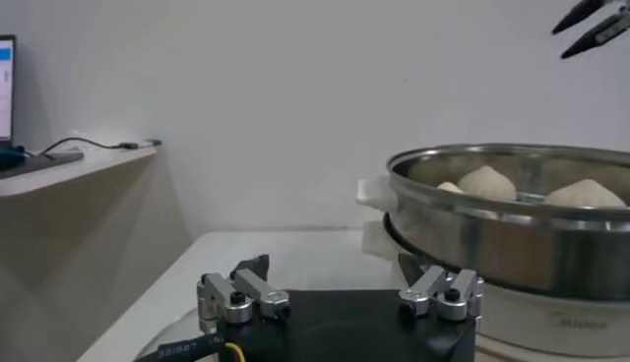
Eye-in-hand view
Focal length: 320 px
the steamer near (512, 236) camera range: 0.245 m
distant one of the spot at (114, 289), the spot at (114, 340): the spot at (114, 289)
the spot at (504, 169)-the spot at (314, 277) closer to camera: the spot at (504, 169)
